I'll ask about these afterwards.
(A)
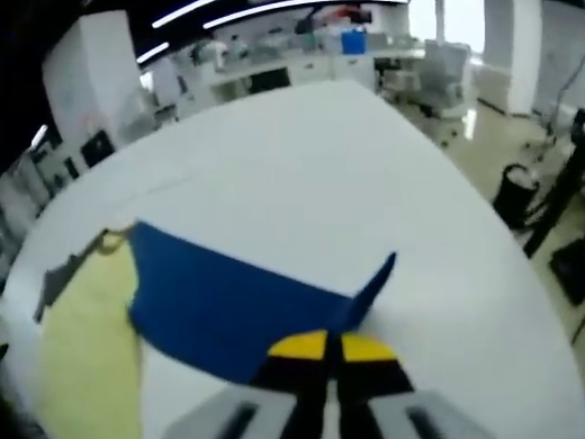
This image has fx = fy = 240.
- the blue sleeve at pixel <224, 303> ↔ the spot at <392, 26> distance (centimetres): 695
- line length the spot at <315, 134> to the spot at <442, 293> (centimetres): 37
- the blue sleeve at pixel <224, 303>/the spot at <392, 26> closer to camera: blue sleeve at pixel <224, 303>
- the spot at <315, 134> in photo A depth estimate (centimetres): 45
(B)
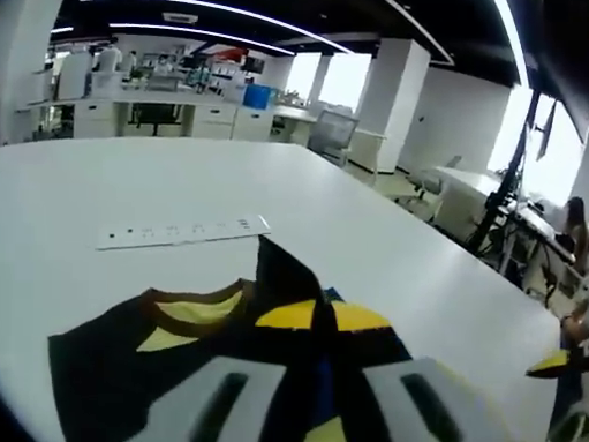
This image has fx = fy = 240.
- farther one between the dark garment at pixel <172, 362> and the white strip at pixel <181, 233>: white strip
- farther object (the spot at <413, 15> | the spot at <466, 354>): spot at <413, 15>
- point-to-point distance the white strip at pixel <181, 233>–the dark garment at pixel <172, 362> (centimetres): 22
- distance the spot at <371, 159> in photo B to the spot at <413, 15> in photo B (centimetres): 261
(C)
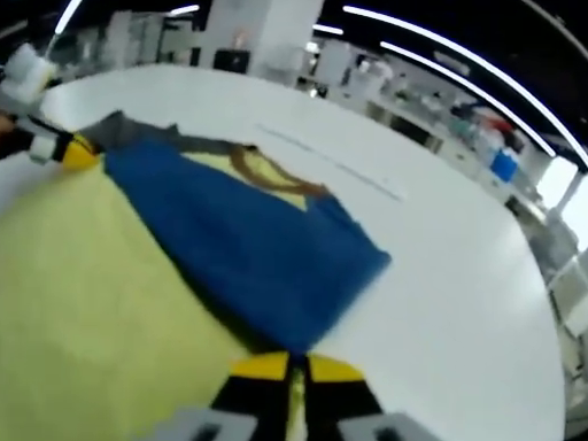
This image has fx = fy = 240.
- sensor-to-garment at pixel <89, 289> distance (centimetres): 12
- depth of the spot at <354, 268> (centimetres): 19
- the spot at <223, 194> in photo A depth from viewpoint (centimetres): 36
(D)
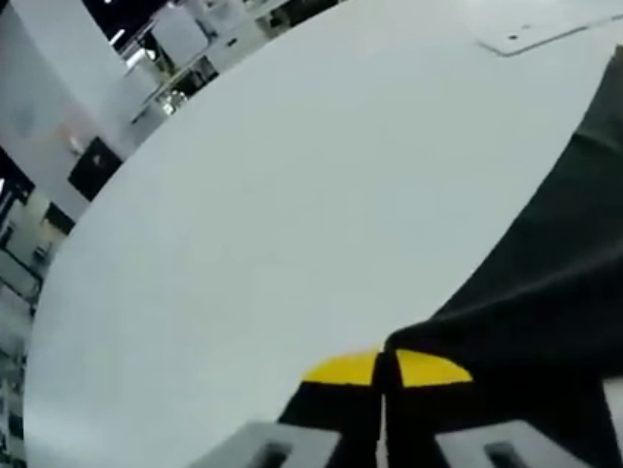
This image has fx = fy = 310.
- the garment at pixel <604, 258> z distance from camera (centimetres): 9
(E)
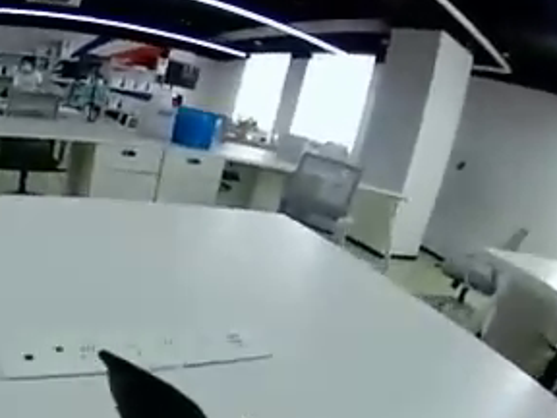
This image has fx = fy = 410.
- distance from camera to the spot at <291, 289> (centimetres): 66
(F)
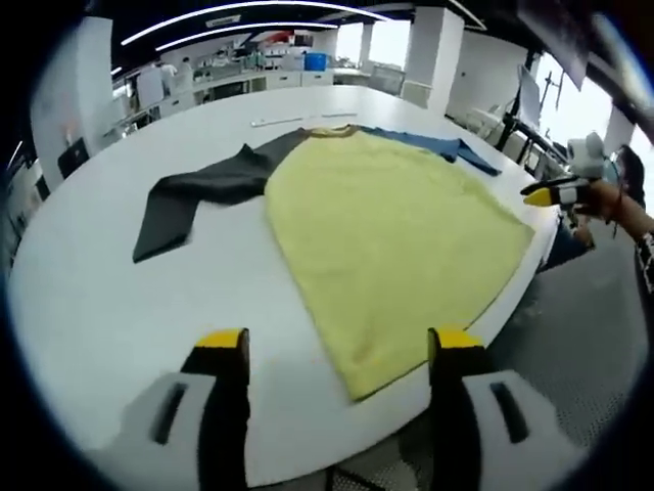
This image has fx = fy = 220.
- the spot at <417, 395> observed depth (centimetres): 12
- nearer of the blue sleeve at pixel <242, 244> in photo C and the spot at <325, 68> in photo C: blue sleeve at pixel <242, 244> in photo C
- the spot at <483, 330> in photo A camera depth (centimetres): 13
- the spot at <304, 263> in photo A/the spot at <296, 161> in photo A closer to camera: spot at <304, 263> in photo A
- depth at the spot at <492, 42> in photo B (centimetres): 197
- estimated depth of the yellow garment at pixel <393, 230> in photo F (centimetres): 24
